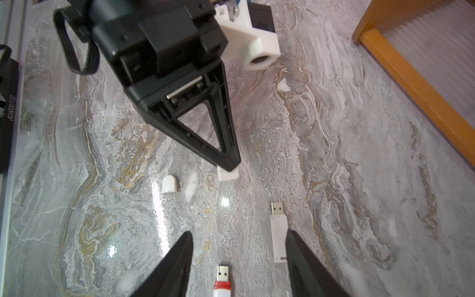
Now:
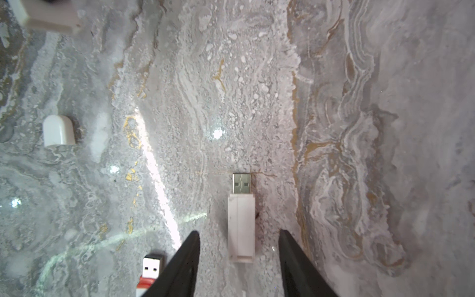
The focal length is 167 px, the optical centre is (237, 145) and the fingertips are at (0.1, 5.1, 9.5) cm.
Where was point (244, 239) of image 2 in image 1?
[279, 245]
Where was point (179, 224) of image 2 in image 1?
[239, 241]
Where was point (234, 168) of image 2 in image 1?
[271, 200]
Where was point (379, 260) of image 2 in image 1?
[374, 257]
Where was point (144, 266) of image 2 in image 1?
[218, 272]
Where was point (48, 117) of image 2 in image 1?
[166, 176]
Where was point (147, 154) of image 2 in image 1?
[219, 195]
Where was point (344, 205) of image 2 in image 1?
[342, 219]
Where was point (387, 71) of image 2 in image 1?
[345, 142]
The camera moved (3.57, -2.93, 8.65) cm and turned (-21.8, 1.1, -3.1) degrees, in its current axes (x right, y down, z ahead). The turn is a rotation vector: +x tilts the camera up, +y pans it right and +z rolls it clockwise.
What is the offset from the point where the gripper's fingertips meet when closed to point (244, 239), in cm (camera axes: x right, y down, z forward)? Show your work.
Same point in image 1: (279, 245)
Lens distortion: small
Without the rotation = (279, 245) rotated by (21.8, -1.1, 3.1) degrees = (267, 173)
Shift in y = 173 - 239 = -66 px
Pixels from centre = 173 - 145 = 28 px
Depth = (focal length * move down - pixels from centre * move ahead) / shift = (167 * (-2.93) - 28 * 8.65) / (-66) = (-489.31 - 242.2) / (-66) = -731.51 / (-66) = 11.1 cm
Right of the camera ~ 0.4 cm
Down from the camera ~ 5.8 cm
From the fingertips = (right, down, depth) - fingertips = (0.4, 5.8, 11.1) - (0.1, 5.1, 9.5) = (0.3, 0.7, 1.6) cm
Would closing now pinch that exact spot? maybe
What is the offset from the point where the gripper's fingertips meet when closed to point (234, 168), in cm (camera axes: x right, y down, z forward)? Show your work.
Same point in image 1: (271, 200)
Lens distortion: small, but non-square pixels can throw off triangulation
Depth by eye ~ 11.2 cm
Right of the camera = (x - centre x) * depth / focal length = (234 - 237) * 11.2 / 167 = -0.2 cm
Down from the camera = (y - centre y) * depth / focal length = (168 - 145) * 11.2 / 167 = 1.5 cm
From the fingertips = (right, down, depth) - fingertips = (-0.2, 1.5, 11.2) - (0.1, 5.1, 9.5) = (-0.3, -3.6, 1.7) cm
Would closing now pinch that exact spot? no
